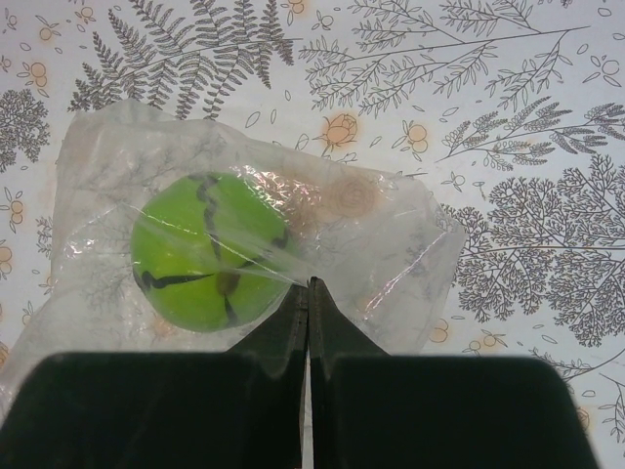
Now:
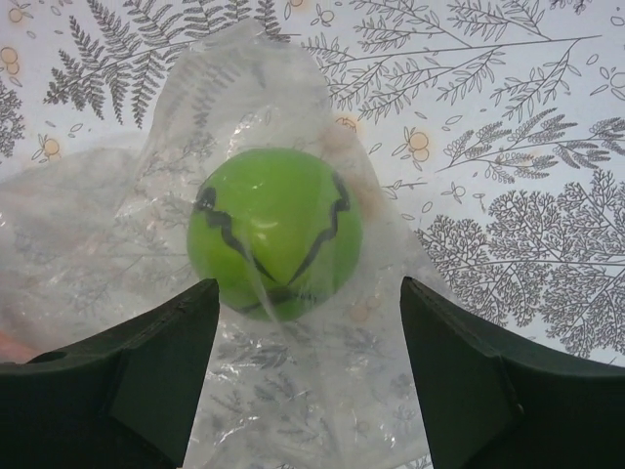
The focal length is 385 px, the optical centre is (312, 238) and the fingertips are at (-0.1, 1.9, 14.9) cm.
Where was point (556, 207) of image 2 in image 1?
[556, 193]
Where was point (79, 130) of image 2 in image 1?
[100, 134]
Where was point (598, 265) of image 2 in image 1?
[603, 249]
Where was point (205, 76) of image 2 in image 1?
[215, 81]
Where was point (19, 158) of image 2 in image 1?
[43, 163]
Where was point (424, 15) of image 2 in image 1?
[418, 15]
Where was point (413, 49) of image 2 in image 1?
[409, 47]
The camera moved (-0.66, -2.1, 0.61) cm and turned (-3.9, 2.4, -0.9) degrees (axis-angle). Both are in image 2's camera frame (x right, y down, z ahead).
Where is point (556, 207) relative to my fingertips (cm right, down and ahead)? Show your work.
Same point in image 1: (556, 193)
Lens distortion: small
Without the rotation = (556, 193) rotated by (3.9, -2.4, 0.9) degrees = (537, 171)
Disparity in y = 171 − 207 = -36 px
Pixels from centre = 171 − 238 = -67 px
Depth = (focal length × move down − pixels from centre × move ahead) ÷ disparity = (385 × (-2.1) − (-67) × 0.61) ÷ (-36) = (-808.5 − (-40.87)) ÷ (-36) = -767.63 ÷ (-36) = 21.3 cm
Right of the camera = (x − centre x) × depth ÷ focal length = (556 − 312) × 21.3 ÷ 385 = 13.5 cm
Down from the camera = (y − centre y) × depth ÷ focal length = (207 − 238) × 21.3 ÷ 385 = -1.7 cm
Offset = (right, down, depth) − fingertips = (13.5, -1.7, 21.3) − (-0.1, 1.9, 14.9) = (13.6, -3.6, 6.4) cm
Would closing now pinch that exact spot? no
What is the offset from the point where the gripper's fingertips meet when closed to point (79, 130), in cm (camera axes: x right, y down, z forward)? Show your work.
Same point in image 1: (100, 134)
Lens distortion: small
Without the rotation = (100, 134) rotated by (3.9, -2.4, 0.9) degrees = (75, 99)
Disparity in y = 99 − 130 = -31 px
Pixels from centre = 99 − 238 = -139 px
Depth = (focal length × move down − pixels from centre × move ahead) ÷ disparity = (385 × (-2.1) − (-139) × 0.61) ÷ (-31) = (-808.5 − (-84.79)) ÷ (-31) = -723.71 ÷ (-31) = 23.3 cm
Right of the camera ≈ -14.3 cm
Down from the camera ≈ -6.6 cm
Offset = (right, down, depth) − fingertips = (-14.3, -6.6, 23.3) − (-0.1, 1.9, 14.9) = (-14.2, -8.5, 8.4) cm
Would closing now pinch that exact spot? no
